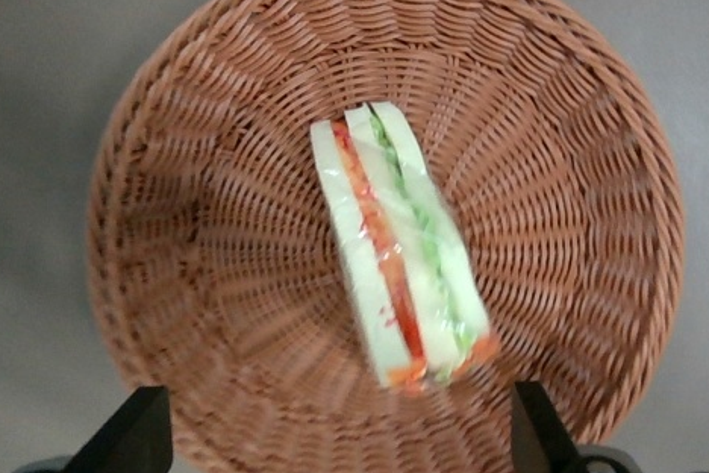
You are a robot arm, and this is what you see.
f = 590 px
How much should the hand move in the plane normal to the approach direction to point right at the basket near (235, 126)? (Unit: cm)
8.7 centimetres left and 6.2 centimetres up.

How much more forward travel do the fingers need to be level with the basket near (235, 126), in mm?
165 millimetres.

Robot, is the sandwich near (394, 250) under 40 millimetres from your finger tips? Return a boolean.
False

